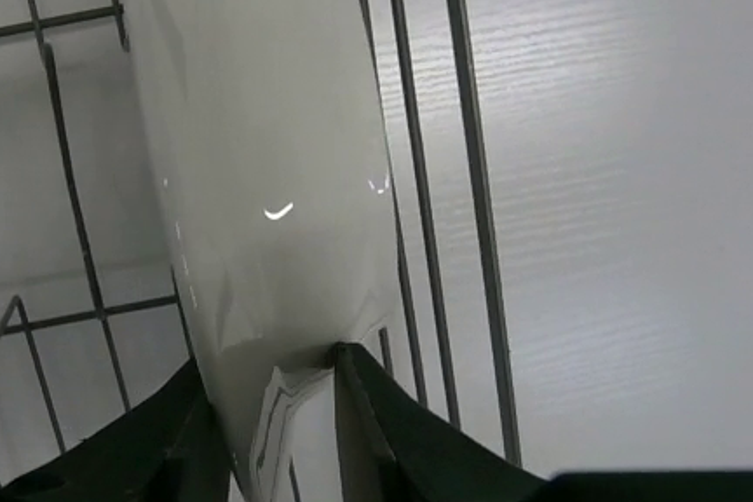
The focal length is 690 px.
Determine the left-right offset of the deeper white dish at 241,11 from the fingertips.
0.6 cm left
